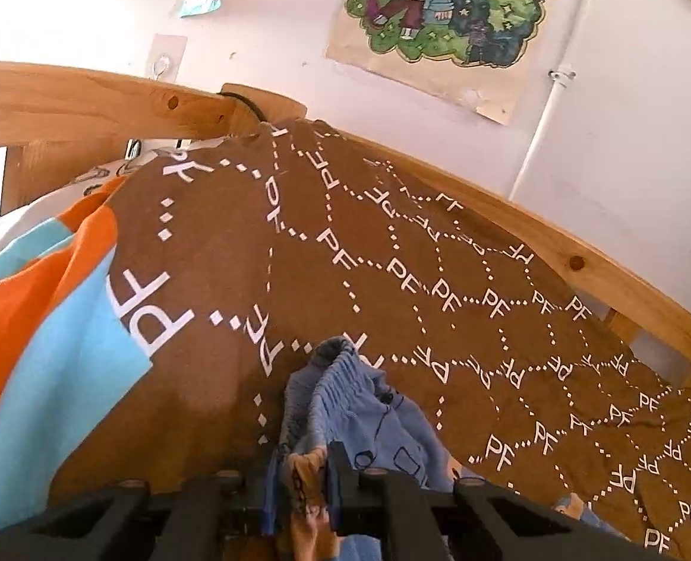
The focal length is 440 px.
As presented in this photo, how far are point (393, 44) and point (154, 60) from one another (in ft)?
1.25

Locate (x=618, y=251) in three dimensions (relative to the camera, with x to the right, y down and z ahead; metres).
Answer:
(0.401, -0.057, 0.560)

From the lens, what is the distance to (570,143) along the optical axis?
54.3cm

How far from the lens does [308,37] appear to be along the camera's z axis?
57.1 centimetres

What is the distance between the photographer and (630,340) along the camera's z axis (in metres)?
0.52

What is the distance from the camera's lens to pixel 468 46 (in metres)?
0.54

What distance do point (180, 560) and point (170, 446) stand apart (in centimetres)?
8.9

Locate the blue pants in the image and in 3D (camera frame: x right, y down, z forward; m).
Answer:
[355,416], at (0.005, 0.057, 0.180)

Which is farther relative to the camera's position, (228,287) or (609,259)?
(609,259)

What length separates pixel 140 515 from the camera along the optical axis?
7.1 centimetres

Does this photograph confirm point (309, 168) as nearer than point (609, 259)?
Yes

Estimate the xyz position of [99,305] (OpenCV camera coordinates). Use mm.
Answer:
(-84, 6, 134)

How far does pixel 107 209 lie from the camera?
140 millimetres

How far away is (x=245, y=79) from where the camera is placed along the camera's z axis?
0.60 m

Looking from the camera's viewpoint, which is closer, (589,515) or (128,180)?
(128,180)

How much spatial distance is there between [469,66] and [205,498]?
0.61 meters

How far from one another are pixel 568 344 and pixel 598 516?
209mm

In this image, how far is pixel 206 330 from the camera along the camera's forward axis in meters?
0.17

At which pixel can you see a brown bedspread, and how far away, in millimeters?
(474, 321), 418 millimeters
